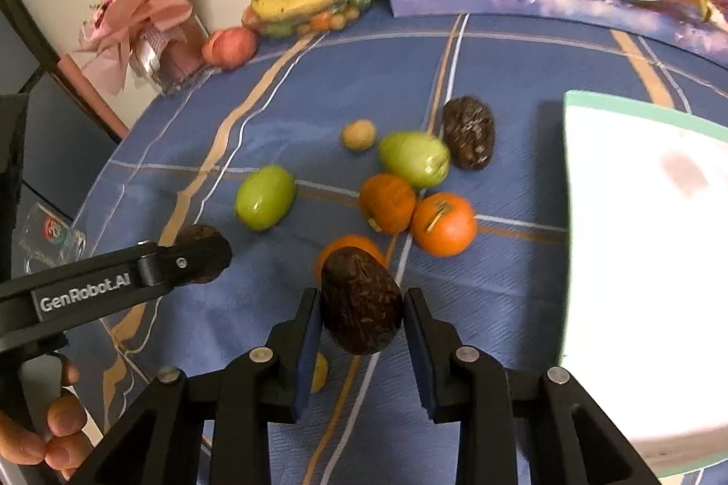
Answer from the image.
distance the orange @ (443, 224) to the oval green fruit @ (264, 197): 12 cm
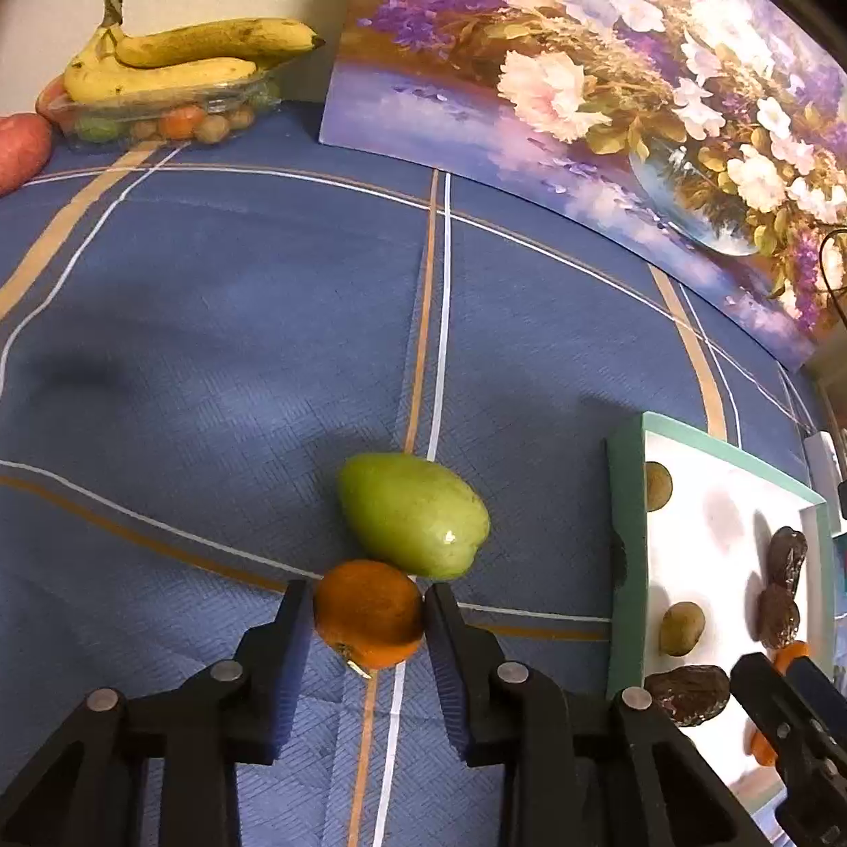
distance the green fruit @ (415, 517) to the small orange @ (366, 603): 3 cm
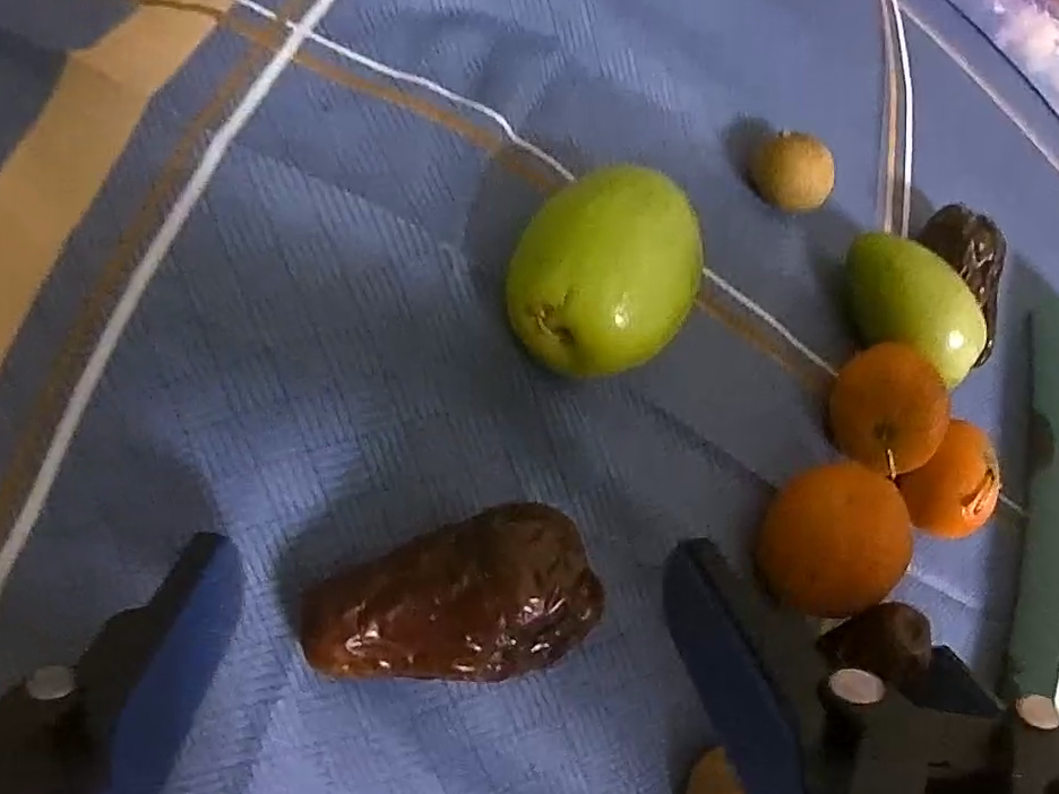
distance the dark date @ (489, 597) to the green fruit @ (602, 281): 6 cm
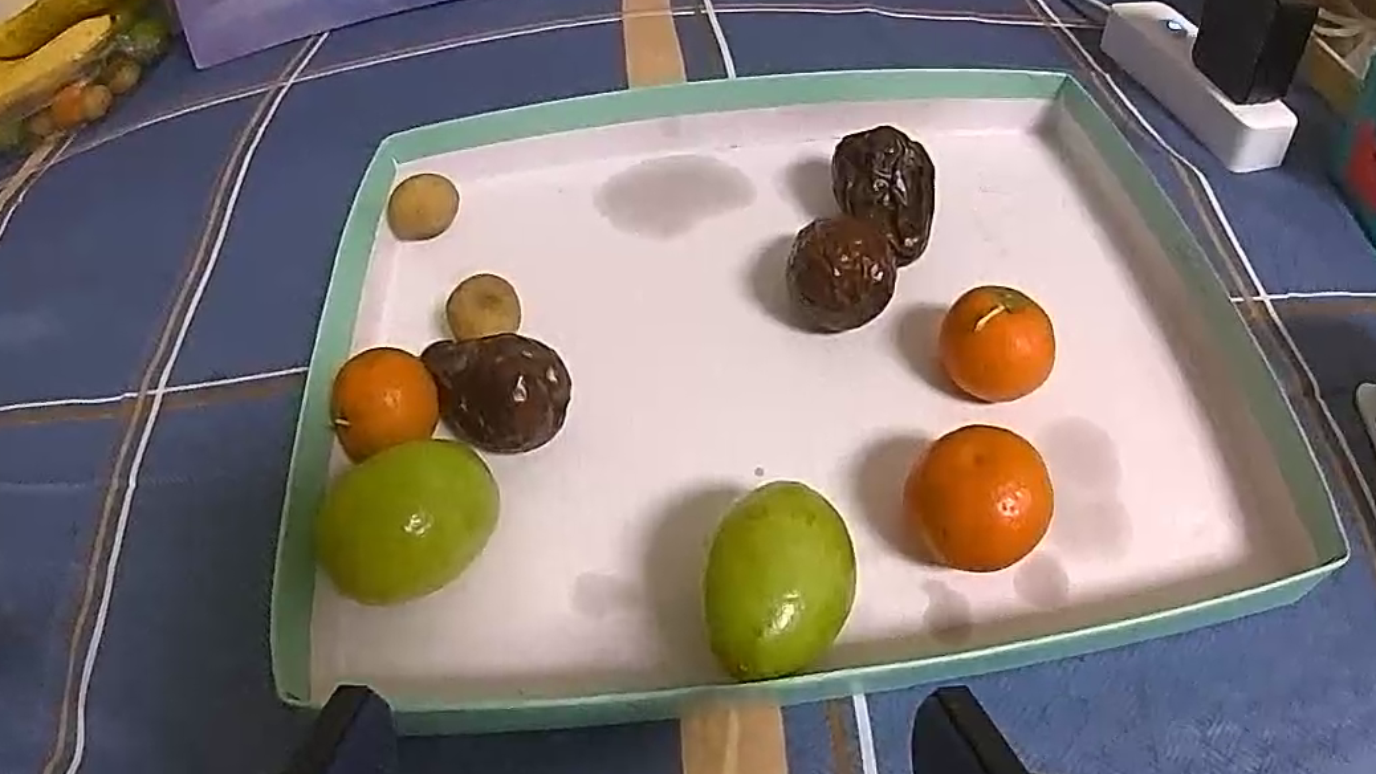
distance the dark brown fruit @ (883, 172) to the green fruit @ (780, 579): 16 cm
